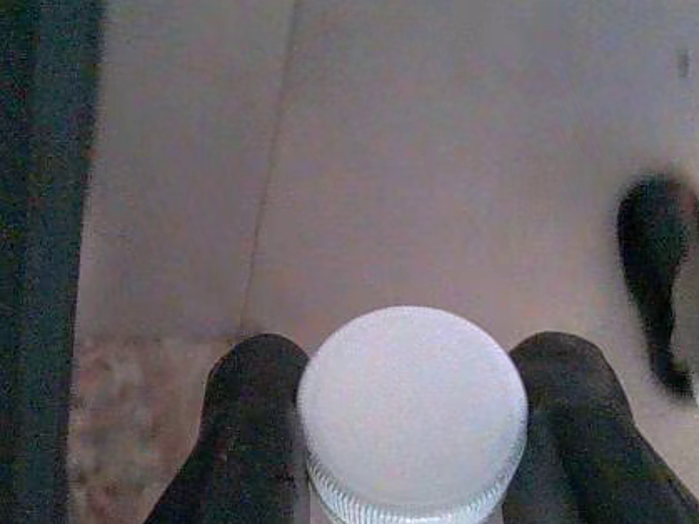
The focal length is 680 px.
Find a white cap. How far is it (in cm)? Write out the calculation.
Location: (411, 394)
Edge pixels: (304, 429), (524, 429)
Apparent size = 524 - 304 = 220 px
Real size ~ 2.5 cm
Distance = focal length * real size / apparent size = 680 * 2.5 / 220 = 7.7 cm
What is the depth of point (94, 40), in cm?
60.4
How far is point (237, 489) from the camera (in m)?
0.066
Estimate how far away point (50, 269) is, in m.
0.668
